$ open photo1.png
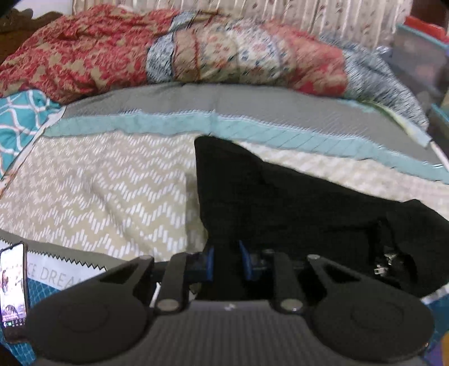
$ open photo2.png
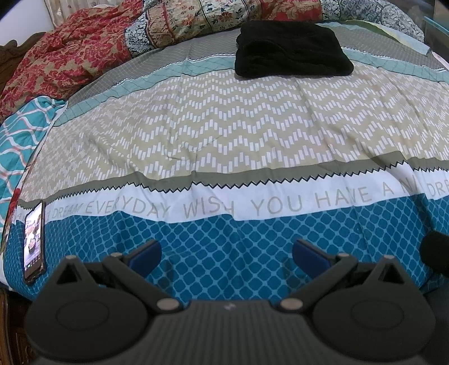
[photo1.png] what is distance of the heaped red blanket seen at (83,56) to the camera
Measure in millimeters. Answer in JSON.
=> {"result_mm": 456}
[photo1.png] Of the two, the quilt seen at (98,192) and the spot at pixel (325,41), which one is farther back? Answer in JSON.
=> {"result": "spot at pixel (325,41)"}
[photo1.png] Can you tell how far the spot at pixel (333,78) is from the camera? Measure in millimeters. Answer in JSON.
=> {"result_mm": 555}
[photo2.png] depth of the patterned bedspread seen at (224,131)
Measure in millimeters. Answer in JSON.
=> {"result_mm": 283}
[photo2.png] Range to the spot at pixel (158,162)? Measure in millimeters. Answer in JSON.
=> {"result_mm": 268}
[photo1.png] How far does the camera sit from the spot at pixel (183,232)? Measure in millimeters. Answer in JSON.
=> {"result_mm": 250}
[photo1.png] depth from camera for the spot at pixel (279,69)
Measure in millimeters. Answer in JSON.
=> {"result_mm": 531}
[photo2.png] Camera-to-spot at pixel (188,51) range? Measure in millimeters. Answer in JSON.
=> {"result_mm": 464}
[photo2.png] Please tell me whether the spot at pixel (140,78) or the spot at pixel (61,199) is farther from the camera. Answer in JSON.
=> {"result": "spot at pixel (140,78)"}
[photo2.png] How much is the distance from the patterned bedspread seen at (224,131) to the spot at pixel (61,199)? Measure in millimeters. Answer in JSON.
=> {"result_mm": 299}
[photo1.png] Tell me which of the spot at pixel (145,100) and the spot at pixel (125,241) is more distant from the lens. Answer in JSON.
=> {"result": "spot at pixel (145,100)"}
